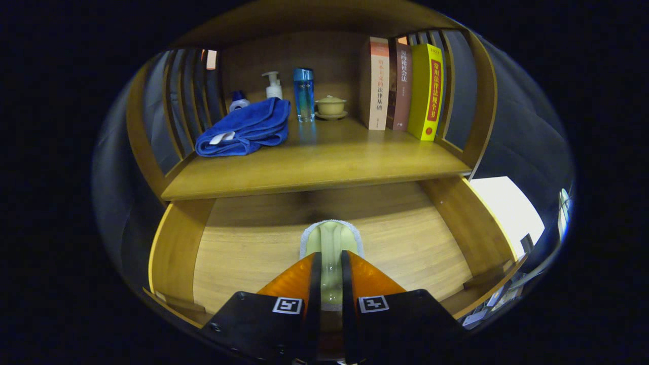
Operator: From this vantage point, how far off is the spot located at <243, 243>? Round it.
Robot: 26 centimetres
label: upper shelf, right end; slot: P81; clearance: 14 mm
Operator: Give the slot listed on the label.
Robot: Slot P81
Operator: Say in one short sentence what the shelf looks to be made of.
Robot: The shelf looks to be made of wood.
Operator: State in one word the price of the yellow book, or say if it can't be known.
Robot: Unknown
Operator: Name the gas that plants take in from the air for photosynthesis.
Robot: Carbon dioxide
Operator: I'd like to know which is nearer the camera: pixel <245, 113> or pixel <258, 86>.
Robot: Pixel <245, 113>
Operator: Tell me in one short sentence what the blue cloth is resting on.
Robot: The blue cloth is resting on the wooden shelf.
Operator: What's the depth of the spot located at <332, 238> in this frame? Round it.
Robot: 17 centimetres
